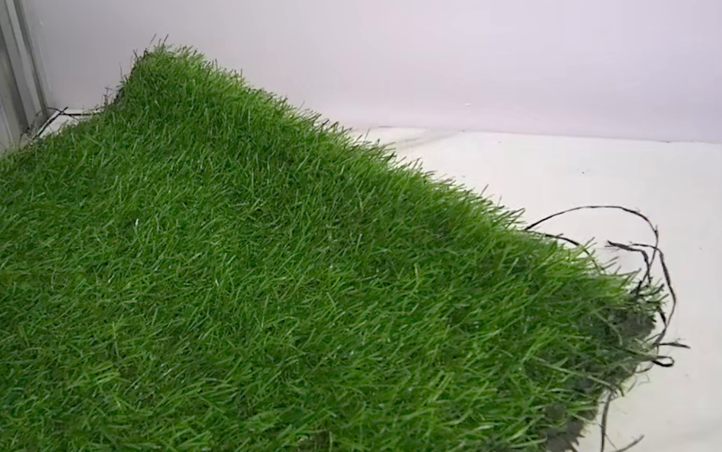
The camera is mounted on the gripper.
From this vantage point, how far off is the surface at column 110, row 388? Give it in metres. 0.187 metres
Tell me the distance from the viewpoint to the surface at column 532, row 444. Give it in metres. 0.196 metres
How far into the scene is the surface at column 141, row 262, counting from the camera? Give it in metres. 0.240 metres
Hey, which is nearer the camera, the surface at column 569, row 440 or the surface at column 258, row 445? the surface at column 258, row 445
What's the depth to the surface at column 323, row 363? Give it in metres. 0.205 metres
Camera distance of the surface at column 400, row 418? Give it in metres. 0.189 metres
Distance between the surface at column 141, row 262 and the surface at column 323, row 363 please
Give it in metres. 0.103 metres
